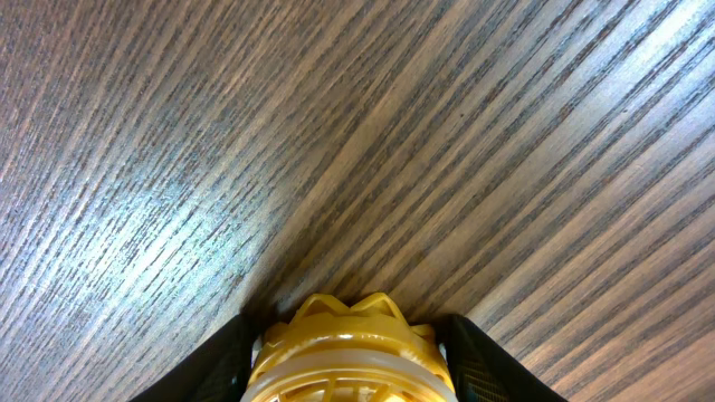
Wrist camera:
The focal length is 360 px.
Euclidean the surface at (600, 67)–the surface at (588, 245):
1.6 inches
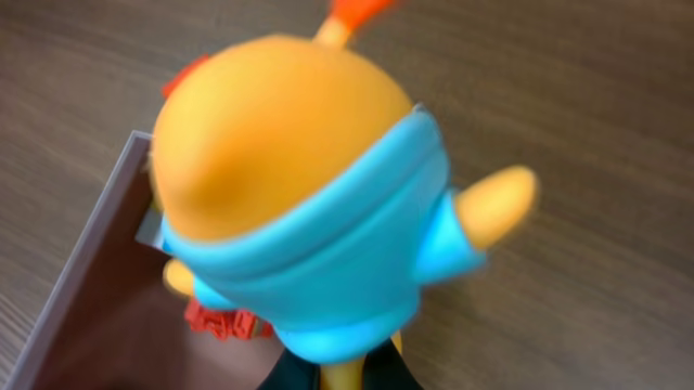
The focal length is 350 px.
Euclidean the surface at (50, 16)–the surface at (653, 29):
23.6 inches
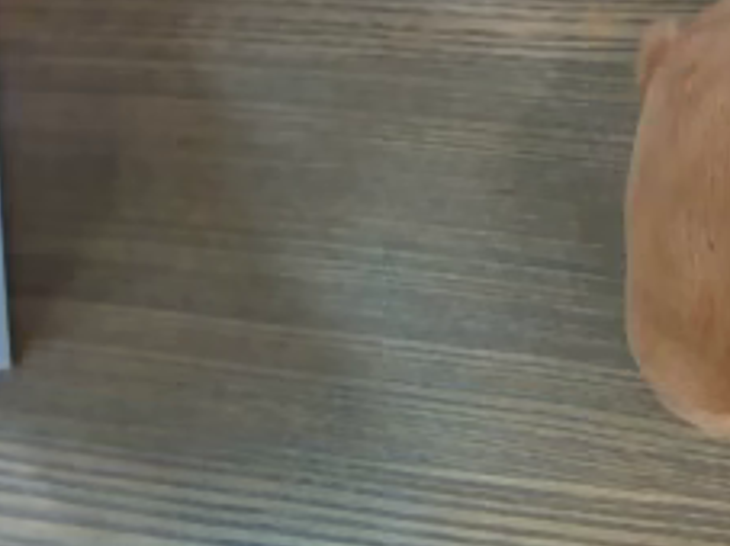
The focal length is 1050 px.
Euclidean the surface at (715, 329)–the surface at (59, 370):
8.7 inches
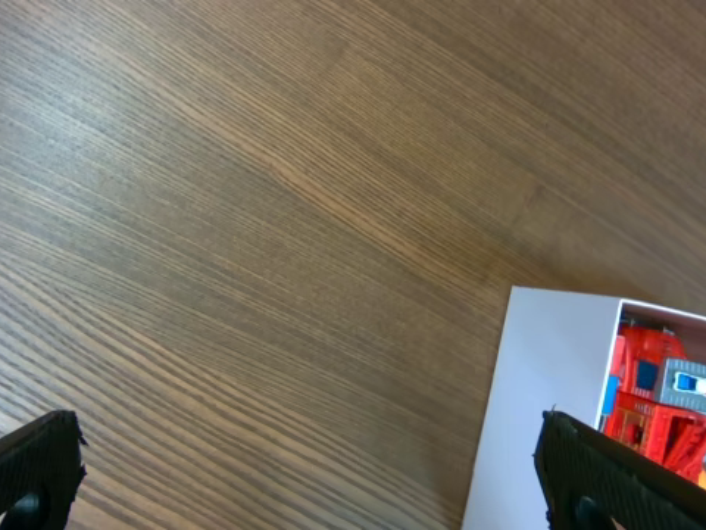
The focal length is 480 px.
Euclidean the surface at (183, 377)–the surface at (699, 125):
16.6 inches
